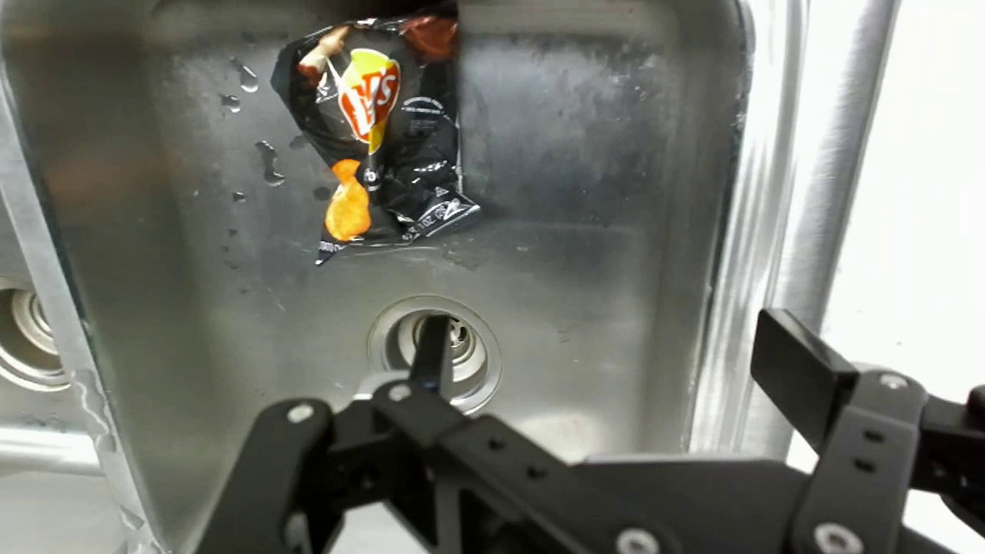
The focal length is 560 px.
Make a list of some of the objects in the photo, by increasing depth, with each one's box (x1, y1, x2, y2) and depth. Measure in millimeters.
black chip bag: [271, 5, 479, 265]; 339 mm
stainless steel sink: [0, 0, 846, 552]; 376 mm
stainless steel sink: [0, 212, 125, 554]; 519 mm

